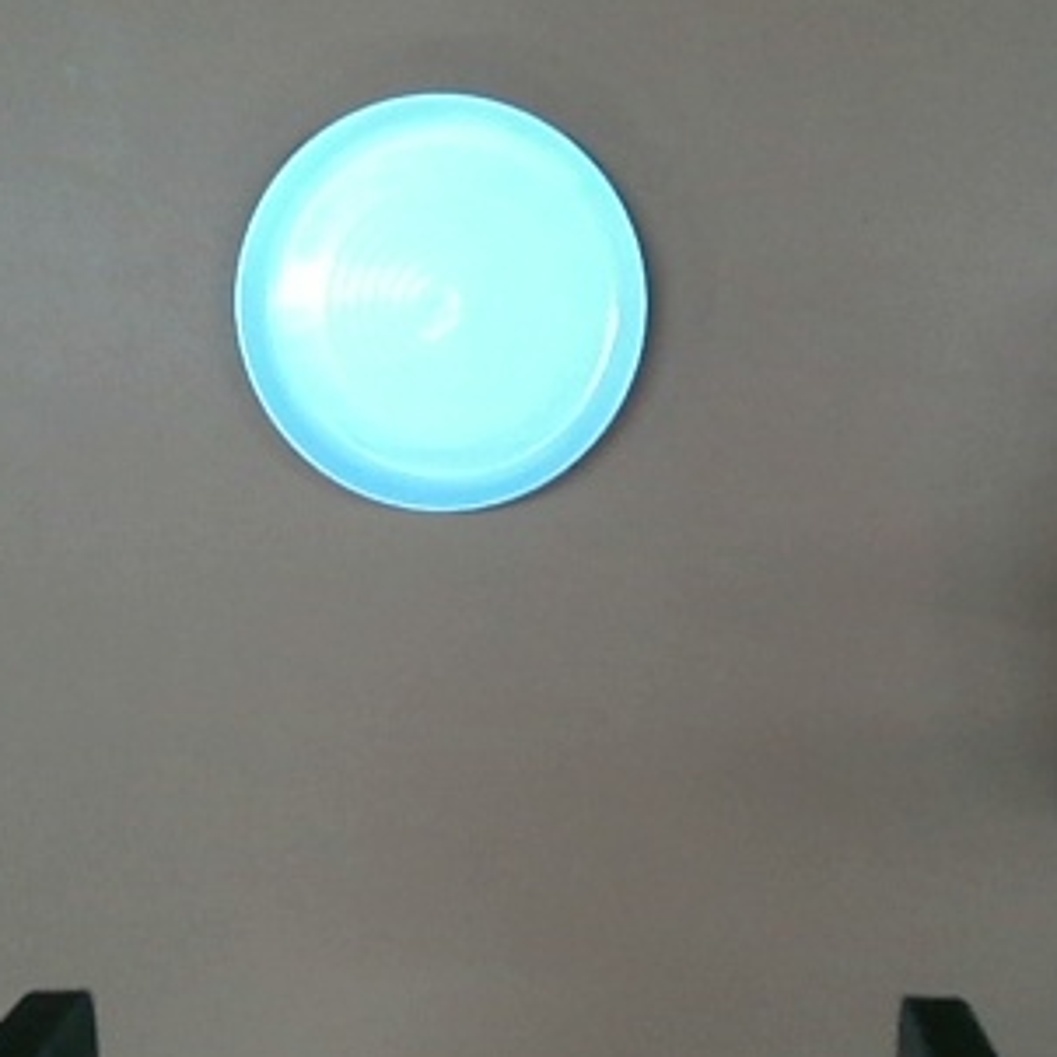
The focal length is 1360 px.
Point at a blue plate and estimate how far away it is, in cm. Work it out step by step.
Pixel: (439, 302)
Edges: (293, 154), (587, 449)
Apparent span = sqrt((587 - 293)^2 + (449 - 154)^2) = 416 px
True span ≈ 18.6 cm
Distance = focal length * true span / apparent span = 1360 * 18.6 / 416 = 60.8 cm
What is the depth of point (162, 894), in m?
0.665
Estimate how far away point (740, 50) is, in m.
0.610
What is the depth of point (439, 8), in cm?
61.0
